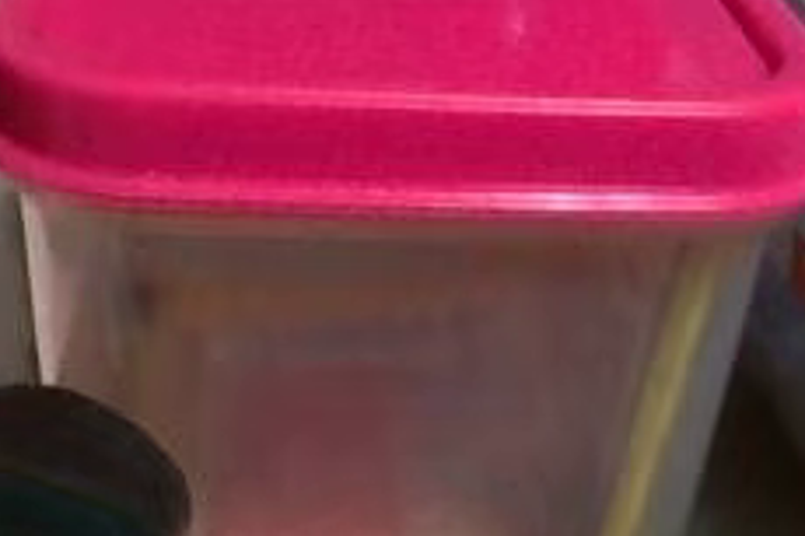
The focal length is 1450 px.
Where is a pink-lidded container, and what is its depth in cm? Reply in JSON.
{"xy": [400, 127], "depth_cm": 10.0}
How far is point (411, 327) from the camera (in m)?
0.111
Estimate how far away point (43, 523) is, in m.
0.094
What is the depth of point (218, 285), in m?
0.106
